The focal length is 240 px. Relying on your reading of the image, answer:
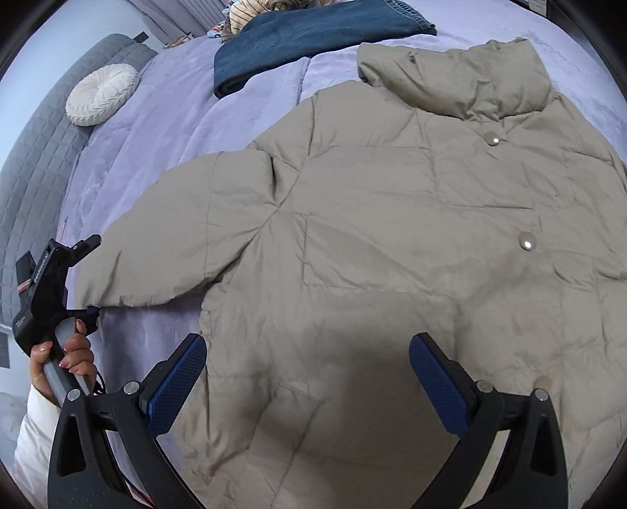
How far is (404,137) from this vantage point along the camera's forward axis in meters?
0.184

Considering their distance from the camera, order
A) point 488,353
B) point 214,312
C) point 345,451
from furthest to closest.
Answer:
point 214,312, point 345,451, point 488,353

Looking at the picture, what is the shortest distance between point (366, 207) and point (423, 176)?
58mm

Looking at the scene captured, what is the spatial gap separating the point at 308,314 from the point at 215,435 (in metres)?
0.137

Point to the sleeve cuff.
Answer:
[94,297]

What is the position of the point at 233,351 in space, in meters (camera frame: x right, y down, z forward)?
(-0.060, 0.070, 0.185)

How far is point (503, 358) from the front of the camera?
10.2 cm

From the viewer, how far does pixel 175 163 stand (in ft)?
1.020

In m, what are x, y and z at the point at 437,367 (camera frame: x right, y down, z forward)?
(0.049, 0.037, 0.075)

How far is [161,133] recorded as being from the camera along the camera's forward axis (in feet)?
1.219

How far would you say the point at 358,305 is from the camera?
6.17 inches

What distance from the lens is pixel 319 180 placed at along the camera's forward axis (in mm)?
198

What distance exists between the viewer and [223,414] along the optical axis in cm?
16.6

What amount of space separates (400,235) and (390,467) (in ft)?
0.553

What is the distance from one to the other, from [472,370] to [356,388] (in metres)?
0.075

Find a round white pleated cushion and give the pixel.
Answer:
(102, 94)

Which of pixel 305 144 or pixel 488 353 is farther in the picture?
pixel 305 144

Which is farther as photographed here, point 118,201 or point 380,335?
point 118,201

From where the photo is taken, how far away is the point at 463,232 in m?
0.150
